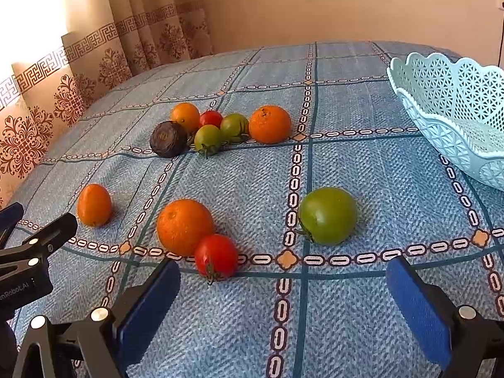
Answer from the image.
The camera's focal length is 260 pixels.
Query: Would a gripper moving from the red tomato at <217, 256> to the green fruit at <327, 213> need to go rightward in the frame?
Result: Yes
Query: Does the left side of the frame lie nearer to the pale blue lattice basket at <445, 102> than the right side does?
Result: No
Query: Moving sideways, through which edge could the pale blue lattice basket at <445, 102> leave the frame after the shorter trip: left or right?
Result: Right
